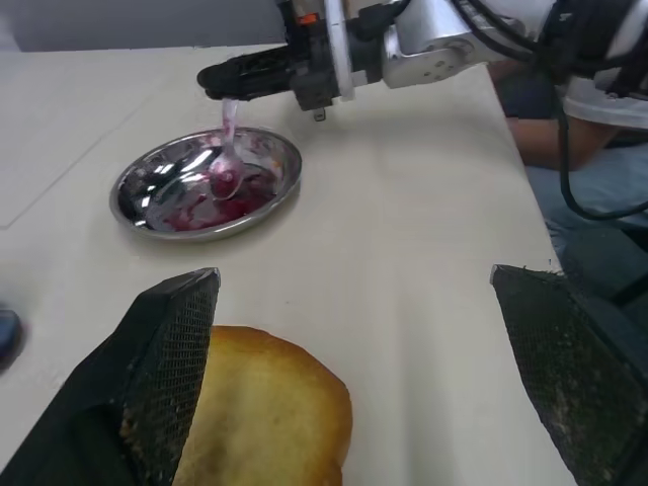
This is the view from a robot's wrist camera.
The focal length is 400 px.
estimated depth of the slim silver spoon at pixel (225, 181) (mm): 309
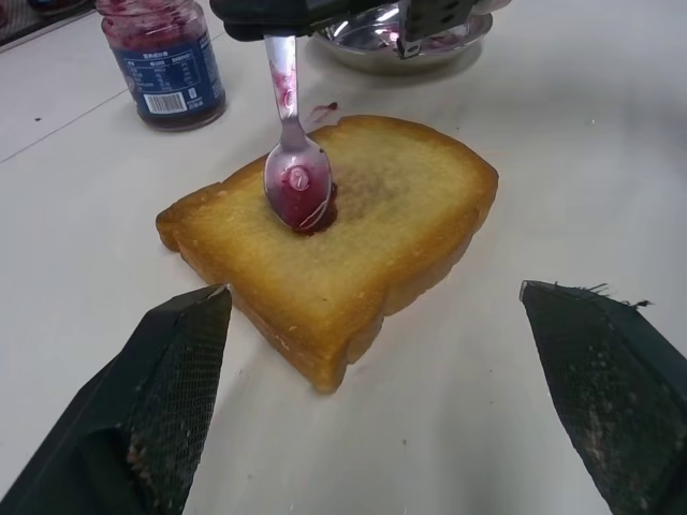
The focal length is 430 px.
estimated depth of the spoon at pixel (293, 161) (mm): 163
